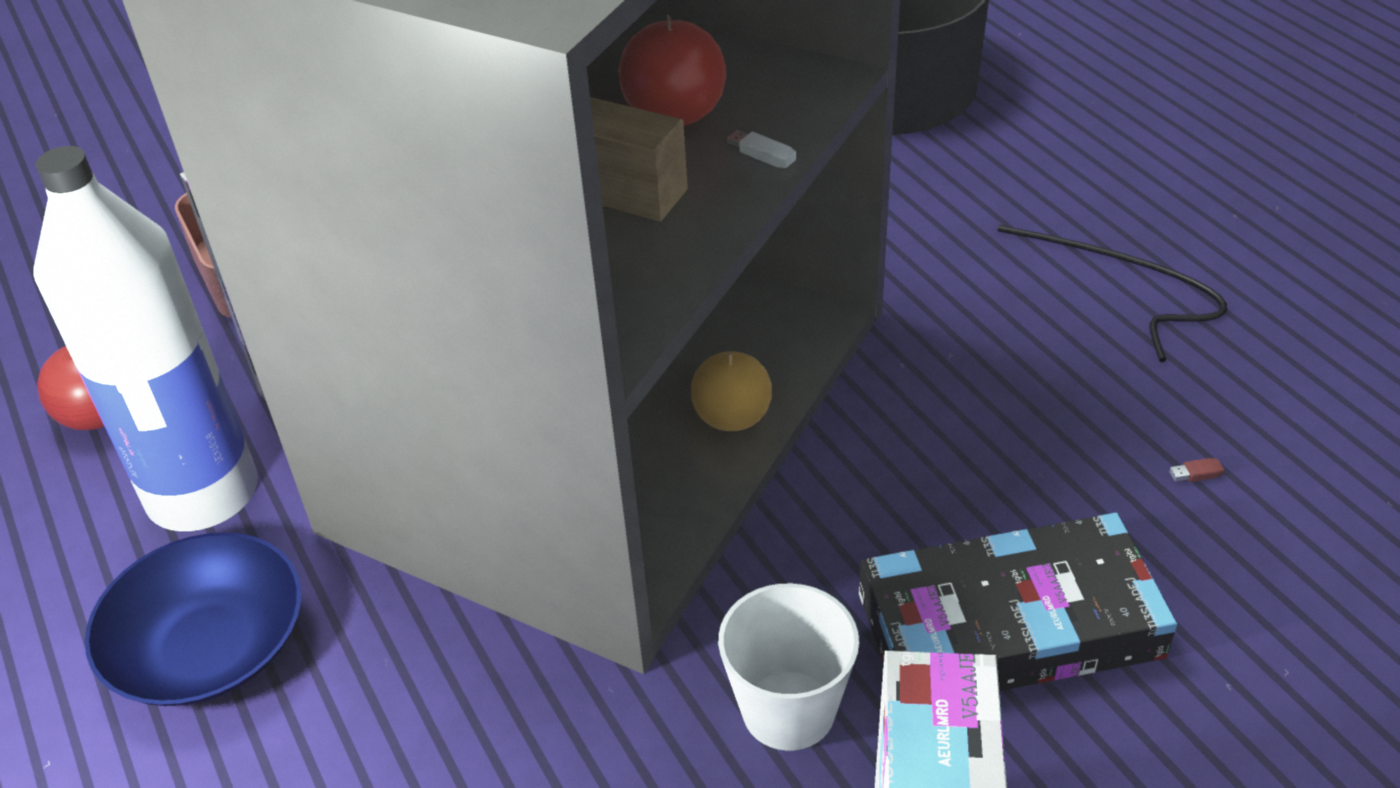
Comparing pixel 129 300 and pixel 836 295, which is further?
pixel 836 295

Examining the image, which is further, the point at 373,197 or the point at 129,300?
the point at 129,300

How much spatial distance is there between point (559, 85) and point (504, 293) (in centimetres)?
15.5

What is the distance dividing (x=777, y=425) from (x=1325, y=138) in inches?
26.14

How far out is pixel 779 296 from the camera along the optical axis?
1240 mm

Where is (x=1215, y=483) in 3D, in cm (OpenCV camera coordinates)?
(38.8, 6.7, 108.5)

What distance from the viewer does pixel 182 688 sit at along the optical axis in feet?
3.25

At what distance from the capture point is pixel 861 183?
1.14 m

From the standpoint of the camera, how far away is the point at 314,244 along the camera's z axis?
33.17 inches

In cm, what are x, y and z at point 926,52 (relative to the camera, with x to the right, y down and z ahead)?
(21.5, -32.4, 136.9)

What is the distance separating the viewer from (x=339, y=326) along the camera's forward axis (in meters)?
0.89

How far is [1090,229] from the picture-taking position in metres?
1.31

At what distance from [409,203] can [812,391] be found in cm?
46.4

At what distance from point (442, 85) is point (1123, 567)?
0.57m

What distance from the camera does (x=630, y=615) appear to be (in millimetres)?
943

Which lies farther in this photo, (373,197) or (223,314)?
(223,314)

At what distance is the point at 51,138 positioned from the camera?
1496mm
